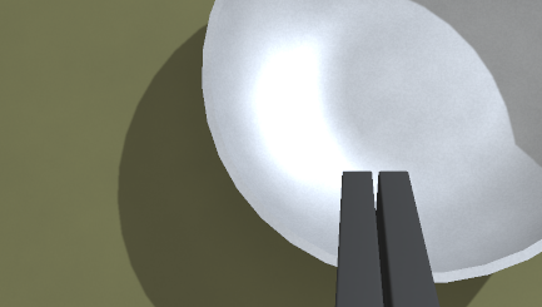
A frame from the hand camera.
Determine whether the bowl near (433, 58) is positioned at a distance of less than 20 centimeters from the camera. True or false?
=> false
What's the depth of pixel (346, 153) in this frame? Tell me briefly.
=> Around 26.8 centimeters.
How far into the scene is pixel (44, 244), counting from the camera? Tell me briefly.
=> About 29.5 centimeters.
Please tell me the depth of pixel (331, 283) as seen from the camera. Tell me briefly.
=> It's roughly 26.5 centimeters from the lens.
